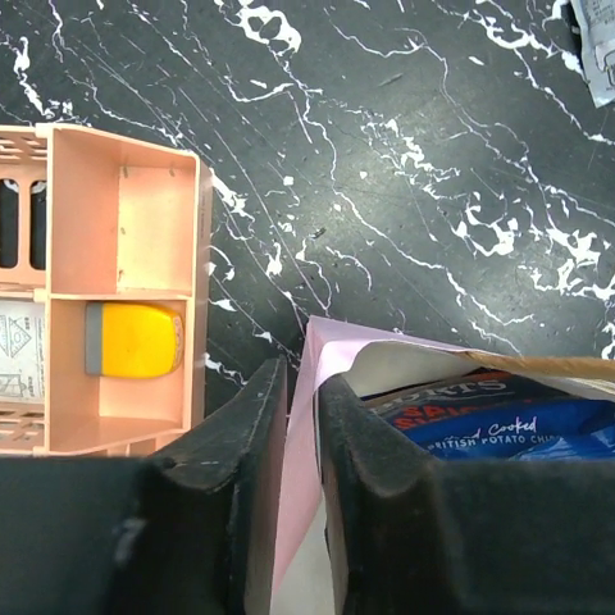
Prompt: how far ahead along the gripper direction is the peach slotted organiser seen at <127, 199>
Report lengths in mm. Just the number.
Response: 183

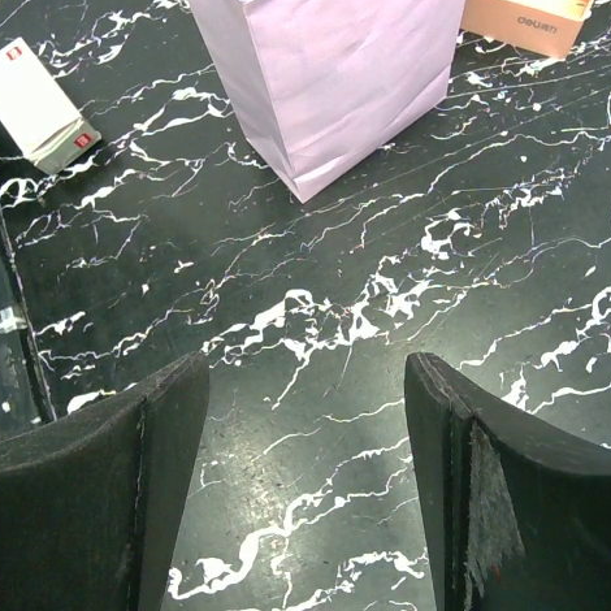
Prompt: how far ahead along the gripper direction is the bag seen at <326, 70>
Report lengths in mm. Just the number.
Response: 188

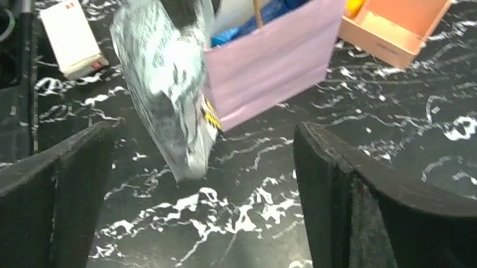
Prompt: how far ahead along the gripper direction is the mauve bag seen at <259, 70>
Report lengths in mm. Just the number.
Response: 173

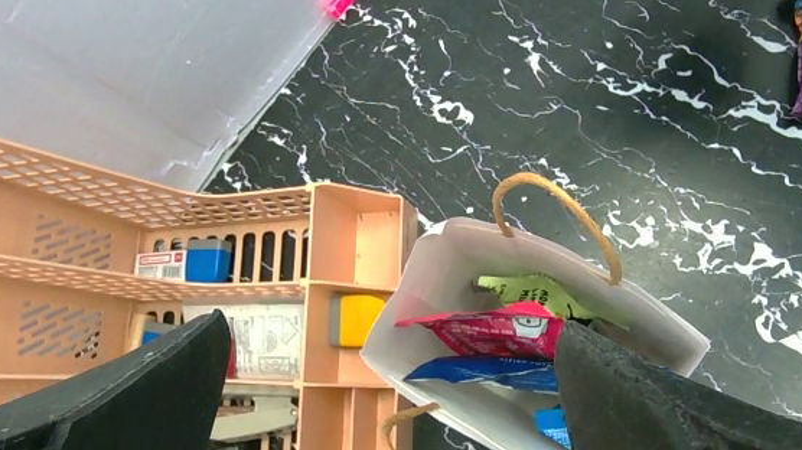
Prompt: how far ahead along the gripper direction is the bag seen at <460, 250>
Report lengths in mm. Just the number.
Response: 131

